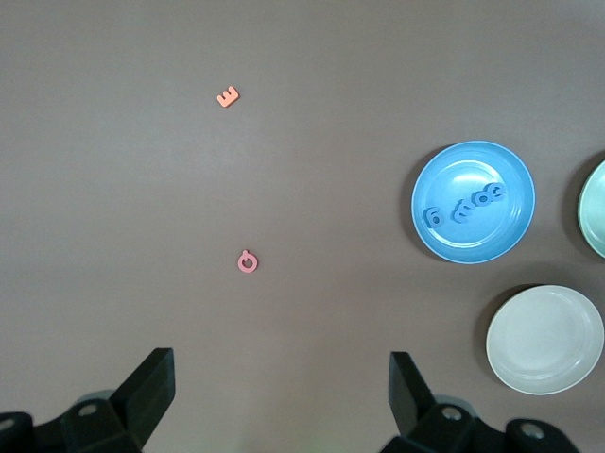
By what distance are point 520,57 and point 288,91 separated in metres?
0.370

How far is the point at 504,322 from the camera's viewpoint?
626 mm

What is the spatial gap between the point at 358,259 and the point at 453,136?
0.829 ft

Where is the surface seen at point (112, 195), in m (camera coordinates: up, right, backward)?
(0.058, -0.324, -0.613)

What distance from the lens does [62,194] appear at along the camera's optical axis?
24.18 inches

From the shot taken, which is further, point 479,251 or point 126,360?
point 126,360

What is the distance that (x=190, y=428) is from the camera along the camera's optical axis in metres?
0.671

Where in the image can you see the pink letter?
(247, 262)

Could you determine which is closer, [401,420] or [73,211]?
[401,420]

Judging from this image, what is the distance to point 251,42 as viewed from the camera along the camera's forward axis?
0.577 metres

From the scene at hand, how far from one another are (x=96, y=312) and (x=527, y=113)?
2.630ft

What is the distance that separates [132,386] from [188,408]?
0.631m

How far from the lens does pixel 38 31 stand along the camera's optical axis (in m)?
0.579

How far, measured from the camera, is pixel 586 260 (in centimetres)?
61.8

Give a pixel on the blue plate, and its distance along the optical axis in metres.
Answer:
(515, 231), 0.592 metres

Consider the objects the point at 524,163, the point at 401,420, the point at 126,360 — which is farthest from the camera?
the point at 126,360

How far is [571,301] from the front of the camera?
0.619 metres

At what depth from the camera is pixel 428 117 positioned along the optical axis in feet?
1.930

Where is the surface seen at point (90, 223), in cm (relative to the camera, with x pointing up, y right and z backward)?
(1.2, -36.7, -62.0)
